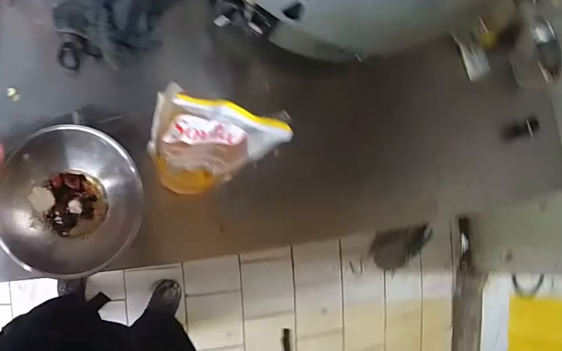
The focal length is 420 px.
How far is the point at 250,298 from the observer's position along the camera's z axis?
139.2cm

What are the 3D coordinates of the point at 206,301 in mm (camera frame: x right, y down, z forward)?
(-235, 416, 1331)

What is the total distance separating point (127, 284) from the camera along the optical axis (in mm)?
1251

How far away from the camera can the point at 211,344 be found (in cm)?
132.8

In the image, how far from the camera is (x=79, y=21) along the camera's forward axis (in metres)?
0.544

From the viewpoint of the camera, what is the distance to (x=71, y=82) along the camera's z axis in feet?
1.823

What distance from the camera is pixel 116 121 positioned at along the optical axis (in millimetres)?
563

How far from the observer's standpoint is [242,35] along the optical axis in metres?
0.673

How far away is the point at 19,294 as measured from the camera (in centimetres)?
112.6

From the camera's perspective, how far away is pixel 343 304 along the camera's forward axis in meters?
1.495
